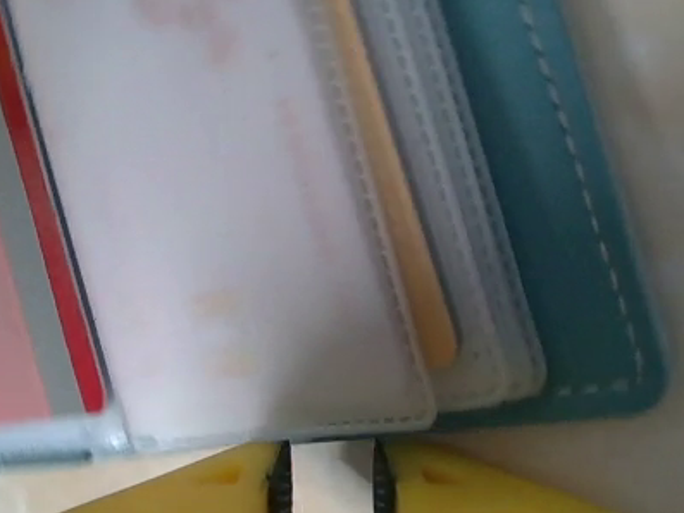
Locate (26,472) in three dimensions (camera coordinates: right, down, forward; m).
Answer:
(-0.068, 0.046, 0.146)

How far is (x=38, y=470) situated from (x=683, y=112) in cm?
13.8

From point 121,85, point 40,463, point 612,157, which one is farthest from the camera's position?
point 40,463

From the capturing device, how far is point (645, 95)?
72 millimetres

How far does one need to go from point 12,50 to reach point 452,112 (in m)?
0.076

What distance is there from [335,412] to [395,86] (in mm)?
40

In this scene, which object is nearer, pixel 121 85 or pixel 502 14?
pixel 502 14

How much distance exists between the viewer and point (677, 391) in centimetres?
7.6

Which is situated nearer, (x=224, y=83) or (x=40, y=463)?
(x=224, y=83)

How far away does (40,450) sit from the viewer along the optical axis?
0.127 metres

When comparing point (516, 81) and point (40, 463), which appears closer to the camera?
point (516, 81)

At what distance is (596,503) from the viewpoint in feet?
0.271

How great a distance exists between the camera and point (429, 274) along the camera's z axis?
0.077 meters

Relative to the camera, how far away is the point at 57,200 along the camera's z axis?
0.109 metres

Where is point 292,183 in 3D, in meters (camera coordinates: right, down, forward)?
(-0.006, -0.009, 0.082)

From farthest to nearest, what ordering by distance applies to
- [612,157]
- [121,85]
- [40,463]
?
[40,463], [121,85], [612,157]

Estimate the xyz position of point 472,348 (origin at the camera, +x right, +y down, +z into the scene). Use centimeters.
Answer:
(1.5, 1.0, 7.9)

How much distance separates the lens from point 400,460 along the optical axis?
0.084 metres

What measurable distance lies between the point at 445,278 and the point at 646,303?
2.2 centimetres

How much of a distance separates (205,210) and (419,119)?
3.2 cm

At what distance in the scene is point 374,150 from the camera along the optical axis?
3.03 inches

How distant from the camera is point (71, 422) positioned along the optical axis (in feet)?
0.389

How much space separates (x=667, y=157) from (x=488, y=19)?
2.5 centimetres
